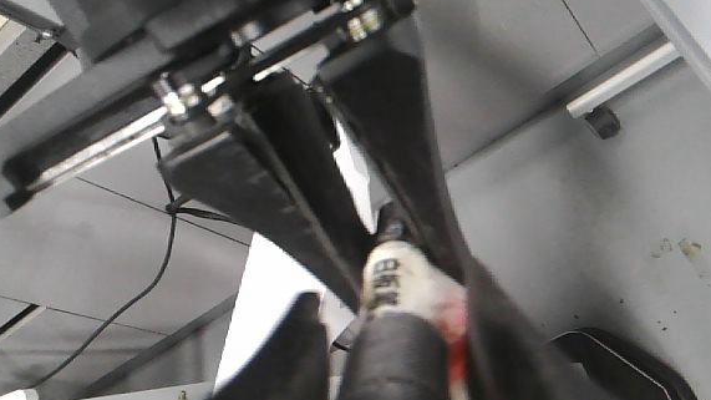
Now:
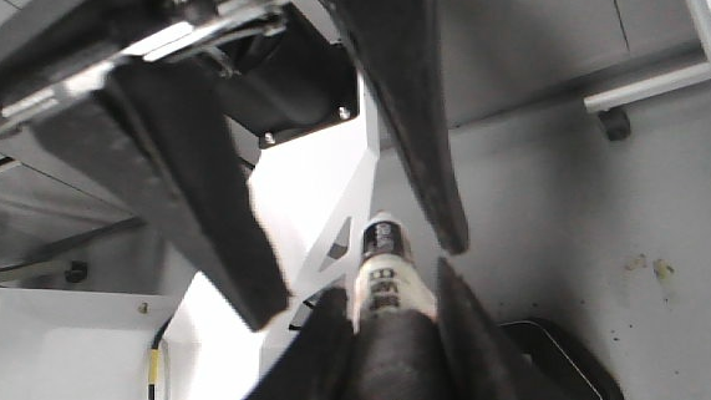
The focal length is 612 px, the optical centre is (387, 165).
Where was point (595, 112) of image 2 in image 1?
[581, 116]
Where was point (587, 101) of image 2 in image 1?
[569, 108]
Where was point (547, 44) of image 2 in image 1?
[515, 63]
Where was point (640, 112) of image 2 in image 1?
[623, 105]
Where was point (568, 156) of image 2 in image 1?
[567, 164]
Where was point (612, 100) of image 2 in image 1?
[593, 100]
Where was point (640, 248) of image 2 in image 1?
[662, 233]
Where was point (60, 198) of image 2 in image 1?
[92, 335]
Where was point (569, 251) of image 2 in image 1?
[594, 254]
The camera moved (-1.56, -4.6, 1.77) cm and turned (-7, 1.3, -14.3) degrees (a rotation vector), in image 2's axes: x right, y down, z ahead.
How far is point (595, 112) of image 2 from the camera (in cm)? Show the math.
Same point in image 1: (581, 116)
Lens distortion: small
With the camera's turn undone = (581, 116) rotated by (7, -1.3, 14.3) degrees = (584, 89)
Parallax in y = 89 − 112 = -23 px
Pixels from centre = 89 − 165 = -76 px
Depth = (focal length × move down − pixels from centre × move ahead) / parallax = (612 × (-4.6) − (-76) × 1.77) / (-23) = (-2815.2 − (-134.52)) / (-23) = -2680.68 / (-23) = 116.6 cm
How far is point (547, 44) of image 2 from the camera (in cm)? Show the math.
Same point in image 1: (515, 63)
Lens distortion: small
With the camera's turn undone = (515, 63) rotated by (7, -1.3, 14.3) degrees = (535, 20)
Parallax in y = 20 − 44 = -24 px
Pixels from centre = 20 − 165 = -145 px
Depth = (focal length × move down − pixels from centre × move ahead) / parallax = (612 × (-4.6) − (-145) × 1.77) / (-24) = (-2815.2 − (-256.65)) / (-24) = -2558.55 / (-24) = 106.6 cm
